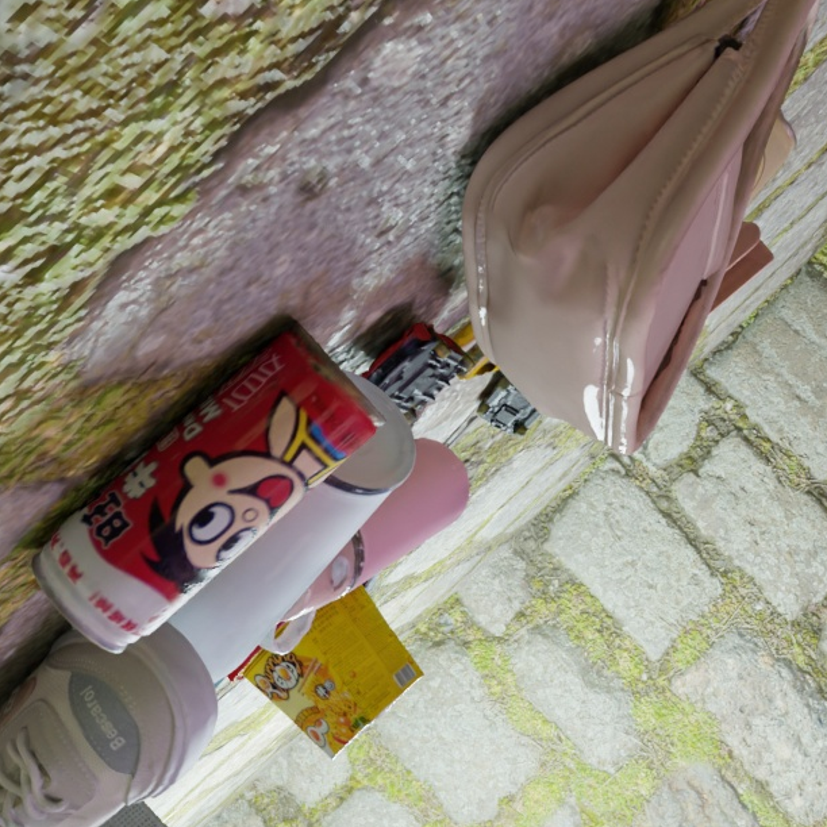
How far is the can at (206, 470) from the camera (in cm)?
47.2
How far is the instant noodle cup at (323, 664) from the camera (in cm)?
101.0
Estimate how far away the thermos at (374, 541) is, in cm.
76.3
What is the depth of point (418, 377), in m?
0.60
